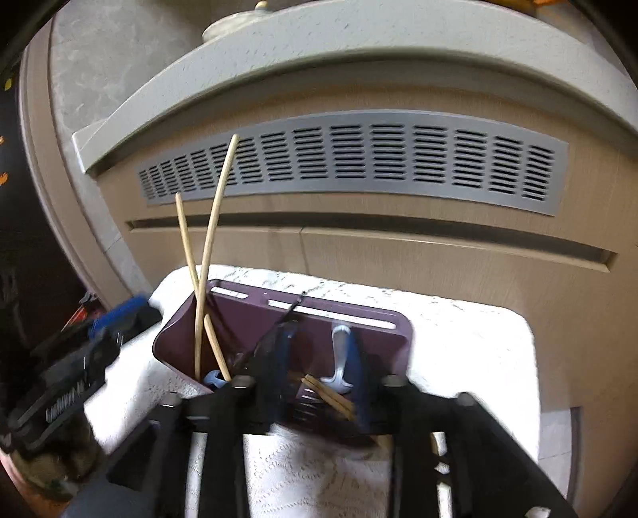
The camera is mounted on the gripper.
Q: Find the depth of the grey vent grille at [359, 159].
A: about 21.0 cm
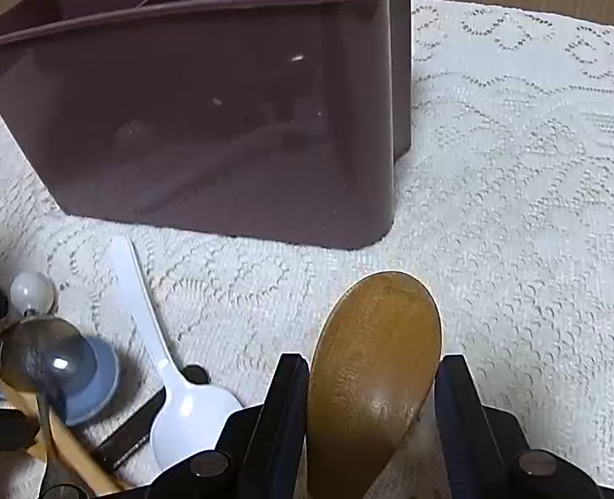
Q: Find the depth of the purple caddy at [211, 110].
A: about 16.1 cm
